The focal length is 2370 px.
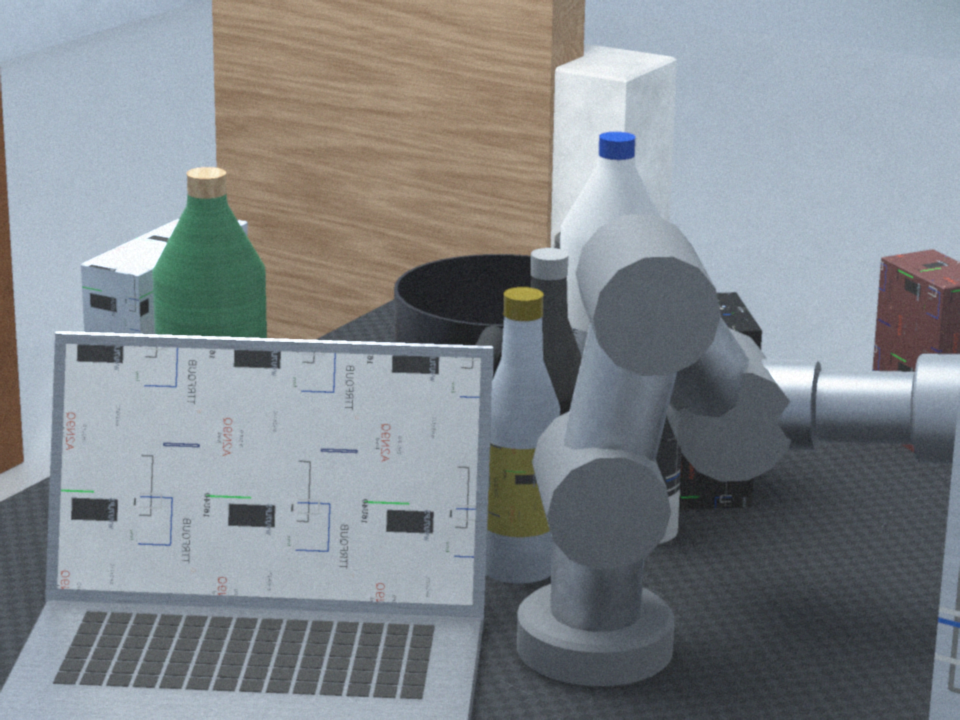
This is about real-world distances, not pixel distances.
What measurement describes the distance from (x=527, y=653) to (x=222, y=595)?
0.24m

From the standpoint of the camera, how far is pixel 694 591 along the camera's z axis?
1.86 m

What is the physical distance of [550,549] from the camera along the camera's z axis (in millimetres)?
1872

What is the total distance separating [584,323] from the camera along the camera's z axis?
1.96m

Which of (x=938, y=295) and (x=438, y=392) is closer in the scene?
(x=438, y=392)

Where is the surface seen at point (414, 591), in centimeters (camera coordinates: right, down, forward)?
(-4.9, 17.4, 178.8)

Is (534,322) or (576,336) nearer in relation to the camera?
(534,322)

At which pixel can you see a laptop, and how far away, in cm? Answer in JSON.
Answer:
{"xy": [261, 531], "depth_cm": 179.4}

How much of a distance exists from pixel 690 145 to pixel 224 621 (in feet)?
13.21

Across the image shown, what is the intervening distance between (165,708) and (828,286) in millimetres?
3233

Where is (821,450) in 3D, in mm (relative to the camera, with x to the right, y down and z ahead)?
(306, 81, 2124)

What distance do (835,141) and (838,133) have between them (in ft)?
0.24

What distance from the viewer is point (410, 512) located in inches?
70.41

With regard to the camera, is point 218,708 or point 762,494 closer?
point 218,708

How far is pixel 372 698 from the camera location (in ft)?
5.47

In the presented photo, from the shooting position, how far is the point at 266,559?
5.885ft

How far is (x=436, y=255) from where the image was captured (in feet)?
11.23

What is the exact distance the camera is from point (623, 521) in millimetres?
1672
